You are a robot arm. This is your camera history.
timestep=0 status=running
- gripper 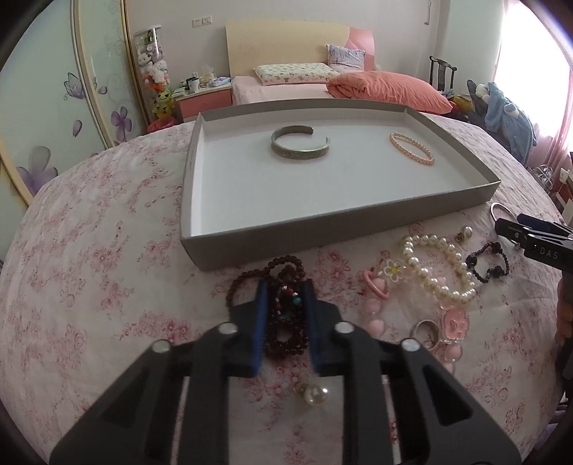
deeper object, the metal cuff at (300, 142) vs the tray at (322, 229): metal cuff
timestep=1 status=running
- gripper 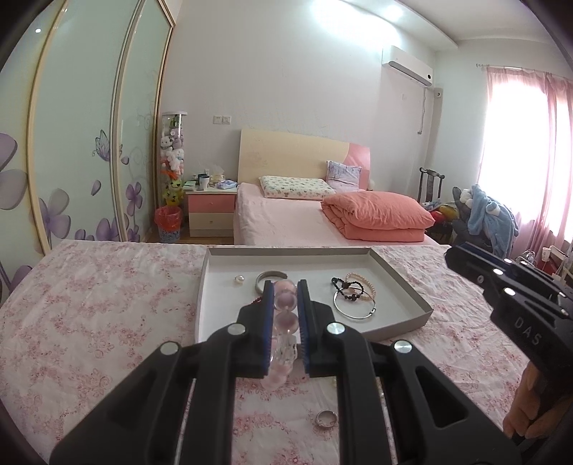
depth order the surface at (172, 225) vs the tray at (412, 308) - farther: surface at (172, 225)
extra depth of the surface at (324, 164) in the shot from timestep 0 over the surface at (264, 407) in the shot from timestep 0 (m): 0.120
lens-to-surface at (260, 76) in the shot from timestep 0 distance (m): 1.388
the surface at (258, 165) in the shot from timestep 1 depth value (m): 2.087
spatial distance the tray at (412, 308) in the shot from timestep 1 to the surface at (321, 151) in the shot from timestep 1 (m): 2.133
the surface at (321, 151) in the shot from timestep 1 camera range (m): 2.183
